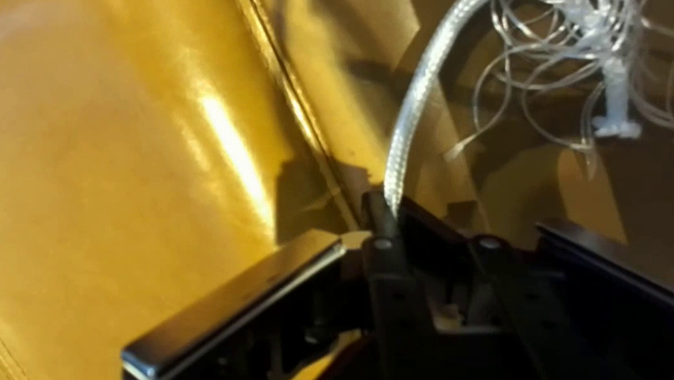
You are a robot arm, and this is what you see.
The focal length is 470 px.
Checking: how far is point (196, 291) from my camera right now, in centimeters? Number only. 21.5
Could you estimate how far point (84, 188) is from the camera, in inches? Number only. 8.3
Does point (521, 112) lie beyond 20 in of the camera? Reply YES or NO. NO
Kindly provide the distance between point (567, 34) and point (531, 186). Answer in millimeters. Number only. 54
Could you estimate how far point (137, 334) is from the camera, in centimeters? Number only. 23.0
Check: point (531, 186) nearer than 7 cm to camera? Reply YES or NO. NO
